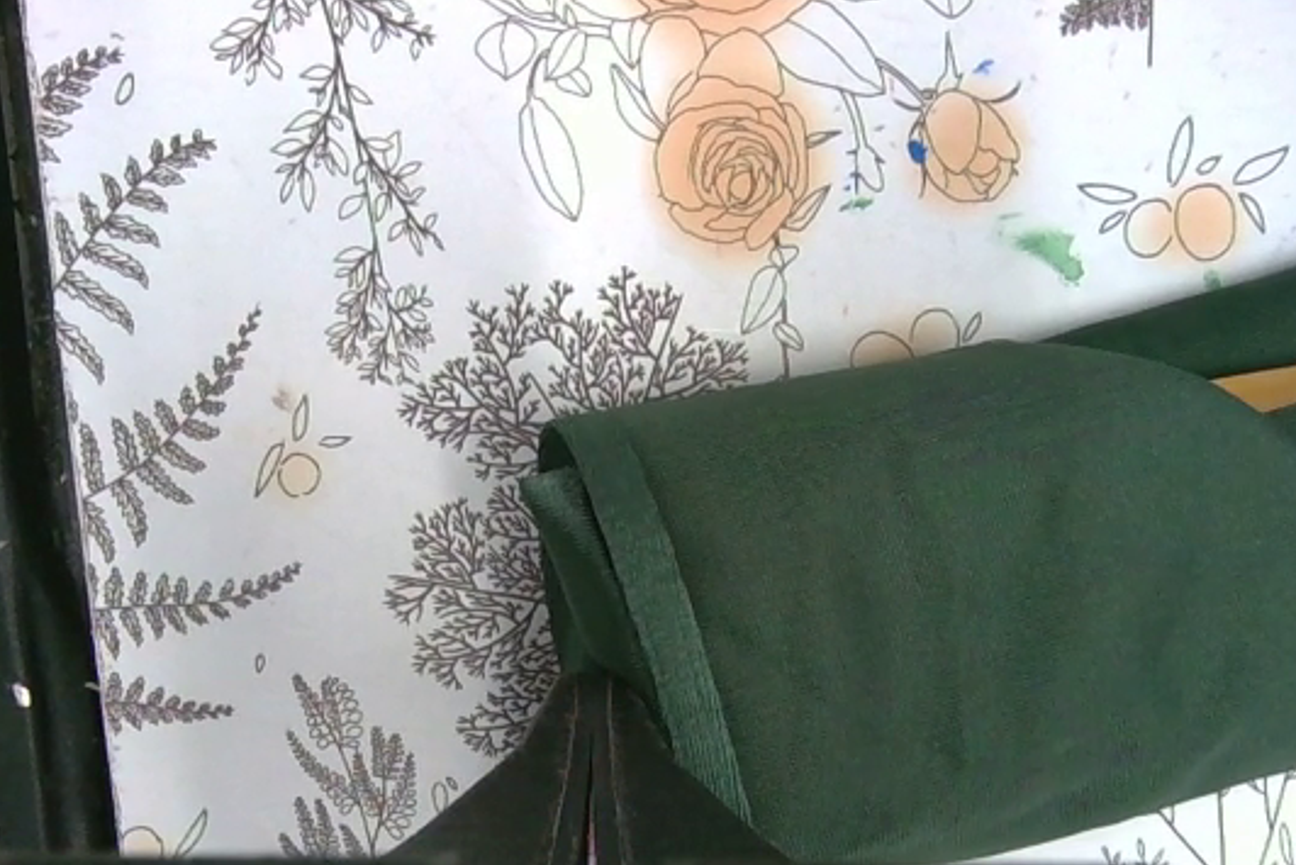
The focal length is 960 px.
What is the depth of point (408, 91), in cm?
15.6
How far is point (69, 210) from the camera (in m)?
0.16
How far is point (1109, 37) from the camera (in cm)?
15.9
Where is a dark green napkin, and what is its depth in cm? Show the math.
Location: (995, 598)
Endpoints: (949, 354), (1050, 835)
Span in the image = sqrt((1050 - 949)**2 + (835 - 354)**2) = 491 px
True span ~ 7.5 cm
Distance = focal length * true span / span in the image = 960 * 7.5 / 491 = 14.7 cm
